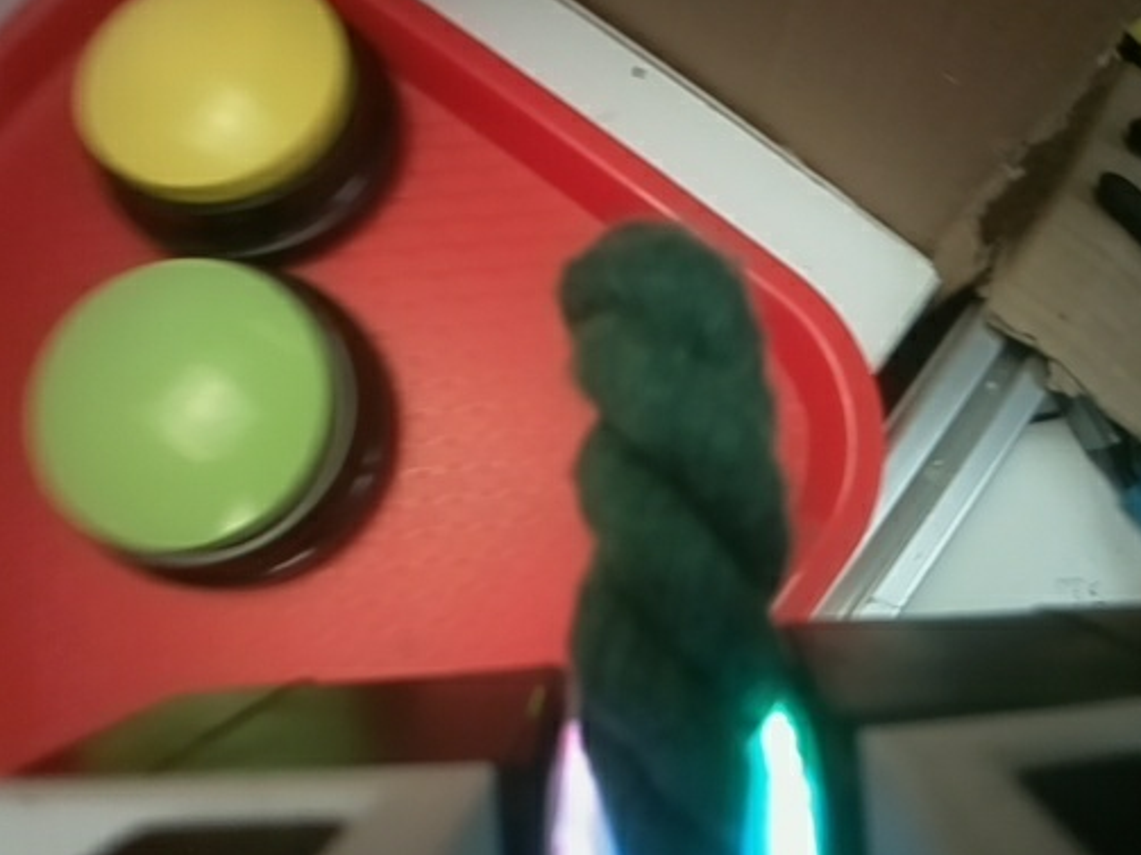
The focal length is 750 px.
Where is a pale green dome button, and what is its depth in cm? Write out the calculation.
Location: (184, 411)
Opposite edges: (78, 526), (302, 301)
Apparent span = √((302 − 78)² + (526 − 301)²) = 317 px
Real span ≈ 7.3 cm
Depth = focal length × real span / apparent span = 750 × 7.3 / 317 = 17.3 cm
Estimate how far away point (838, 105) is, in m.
0.210
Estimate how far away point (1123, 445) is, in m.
0.226
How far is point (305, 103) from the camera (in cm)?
18.5
